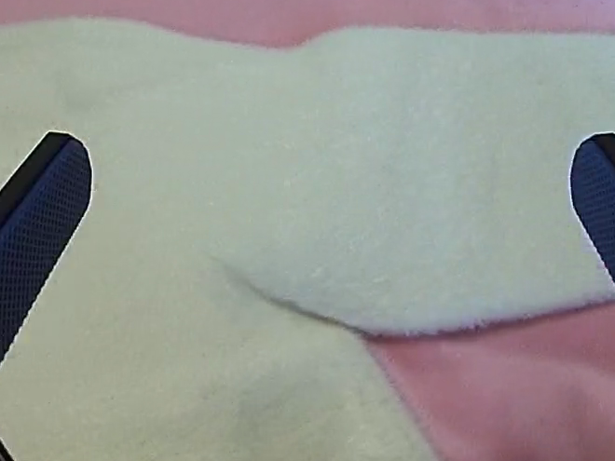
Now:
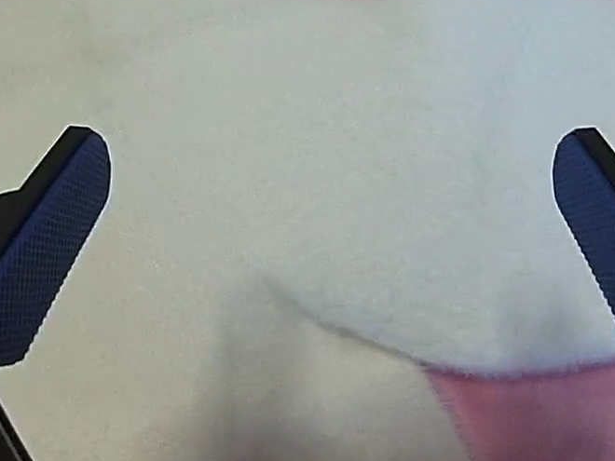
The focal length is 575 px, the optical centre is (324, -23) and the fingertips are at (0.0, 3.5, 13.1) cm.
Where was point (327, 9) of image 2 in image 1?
[267, 60]
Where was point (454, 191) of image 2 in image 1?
[371, 190]
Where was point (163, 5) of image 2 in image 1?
[133, 62]
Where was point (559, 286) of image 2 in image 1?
[466, 260]
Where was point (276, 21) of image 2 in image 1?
[226, 70]
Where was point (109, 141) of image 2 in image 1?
[89, 149]
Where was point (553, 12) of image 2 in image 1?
[452, 48]
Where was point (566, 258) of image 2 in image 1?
[469, 237]
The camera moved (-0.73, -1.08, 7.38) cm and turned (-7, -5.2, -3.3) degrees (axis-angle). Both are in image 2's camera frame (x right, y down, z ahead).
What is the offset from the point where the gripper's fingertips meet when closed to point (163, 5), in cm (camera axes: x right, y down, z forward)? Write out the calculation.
Same point in image 1: (133, 62)
Lens distortion: too large to triangulate
Depth: about 30.2 cm
Right of the camera: about -8.7 cm
Down from the camera: about 1.5 cm
Offset = (right, down, depth) - fingertips = (-8.7, 1.5, 30.2) - (0.0, 3.5, 13.1) = (-8.7, -2.0, 17.1) cm
Between the fingers? no
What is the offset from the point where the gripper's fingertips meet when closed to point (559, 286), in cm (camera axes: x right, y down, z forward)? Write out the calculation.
Same point in image 1: (466, 260)
Lens distortion: too large to triangulate
Depth: about 19.2 cm
Right of the camera: about 9.4 cm
Down from the camera: about 12.4 cm
Offset = (right, down, depth) - fingertips = (9.4, 12.4, 19.2) - (0.0, 3.5, 13.1) = (9.4, 8.9, 6.1) cm
Between the fingers? no
